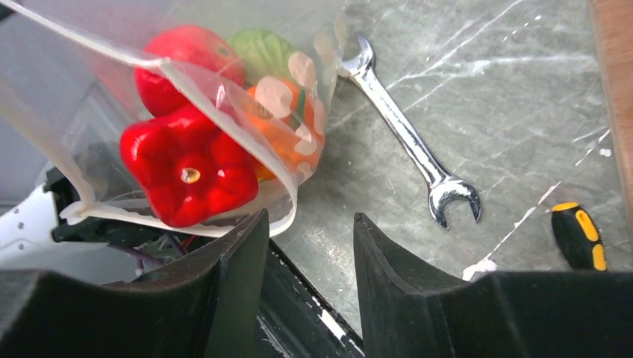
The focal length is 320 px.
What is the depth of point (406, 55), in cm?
32.2
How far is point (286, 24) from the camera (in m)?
0.38
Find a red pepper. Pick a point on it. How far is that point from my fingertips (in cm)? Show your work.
Where the fingertips would meet: at (309, 218), depth ≈ 14.9 cm
Red pepper: at (189, 167), depth ≈ 19.0 cm
Ahead = object depth - fingertip depth = 19.0 - 14.9 = 4.1 cm
Right of the fingertips ≈ -7.2 cm
Down from the fingertips ≈ -2.5 cm
Straight-line distance = sqrt(ahead^2 + right^2 + down^2) = sqrt(4.1^2 + (-7.2)^2 + (-2.5)^2) = 8.7 cm
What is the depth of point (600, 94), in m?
0.26
